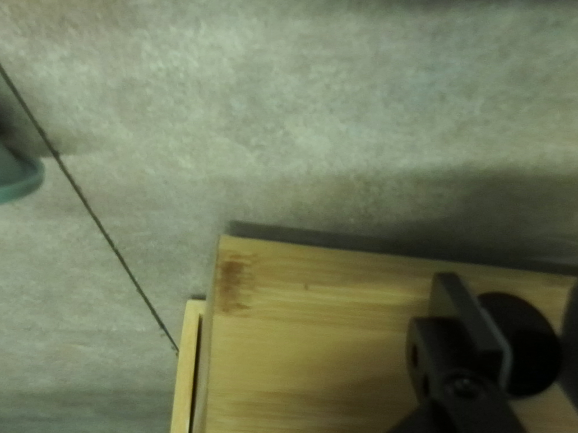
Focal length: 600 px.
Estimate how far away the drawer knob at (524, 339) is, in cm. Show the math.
Real size ≈ 2.8 cm
Opposite edges: (512, 295), (540, 392)
Apparent size = sqrt((540 - 512)^2 + (392 - 295)^2) = 101 px
Distance = focal length * real size / apparent size = 600 * 2.8 / 101 = 16.6 cm
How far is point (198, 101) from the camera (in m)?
0.149
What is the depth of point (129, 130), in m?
0.158
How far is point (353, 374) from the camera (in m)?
0.172
